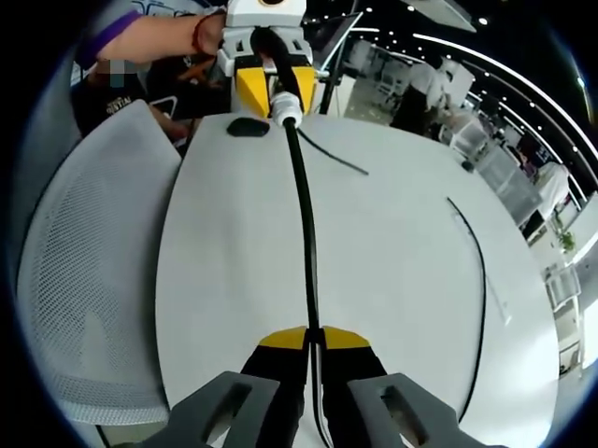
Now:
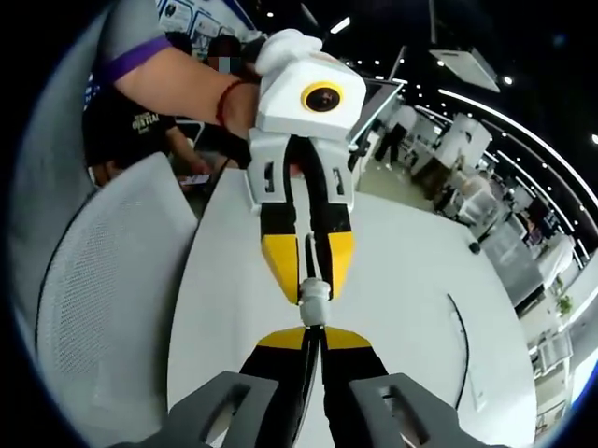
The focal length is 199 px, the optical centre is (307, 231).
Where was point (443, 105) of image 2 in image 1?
[419, 49]
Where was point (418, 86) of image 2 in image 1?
[391, 32]
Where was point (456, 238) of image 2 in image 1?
[447, 157]
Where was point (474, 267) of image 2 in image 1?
[469, 184]
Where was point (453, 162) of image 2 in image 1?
[437, 100]
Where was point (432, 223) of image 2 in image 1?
[420, 144]
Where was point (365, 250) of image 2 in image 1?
[352, 158]
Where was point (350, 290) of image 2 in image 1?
[342, 189]
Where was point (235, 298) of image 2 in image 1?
[223, 207]
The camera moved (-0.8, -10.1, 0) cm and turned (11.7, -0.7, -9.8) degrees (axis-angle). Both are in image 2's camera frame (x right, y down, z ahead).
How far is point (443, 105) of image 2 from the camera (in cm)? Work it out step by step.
In image 1: (419, 49)
Lens distortion: too large to triangulate
Depth by eye ≈ 341.2 cm
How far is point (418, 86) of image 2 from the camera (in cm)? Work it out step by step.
In image 1: (391, 32)
Lens distortion: too large to triangulate
Depth by eye ≈ 351.9 cm
